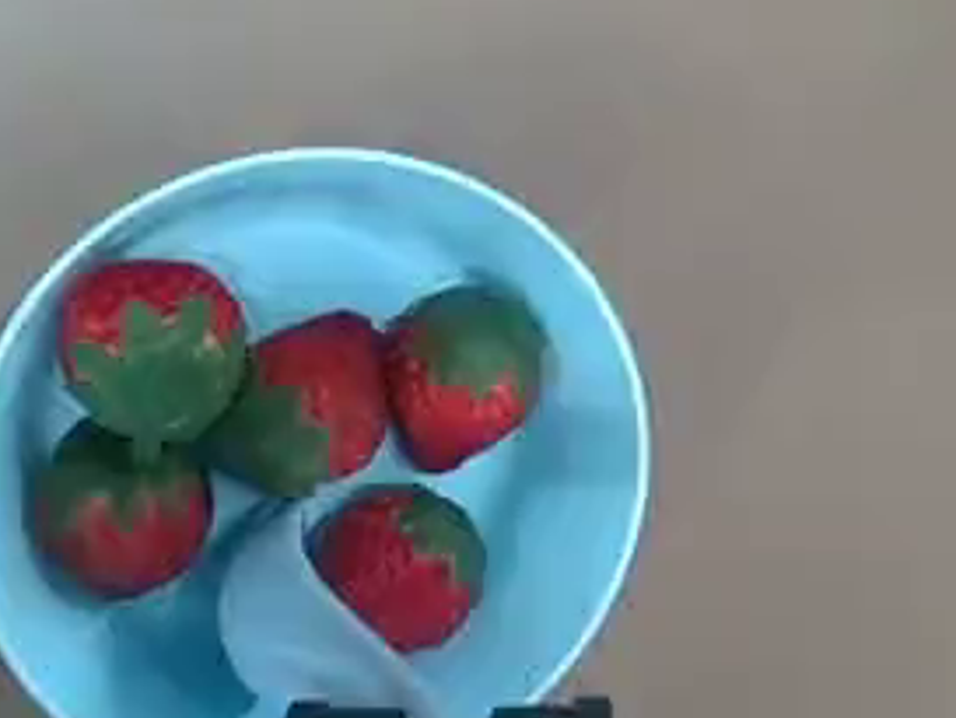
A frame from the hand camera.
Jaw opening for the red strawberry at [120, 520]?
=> Probably around 3.0 centimeters.
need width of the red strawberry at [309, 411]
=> Somewhere near 2.6 centimeters.
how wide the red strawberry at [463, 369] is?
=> Approximately 3.2 centimeters.
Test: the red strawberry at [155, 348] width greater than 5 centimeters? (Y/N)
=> N
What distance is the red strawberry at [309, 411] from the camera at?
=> Close to 24.1 centimeters.
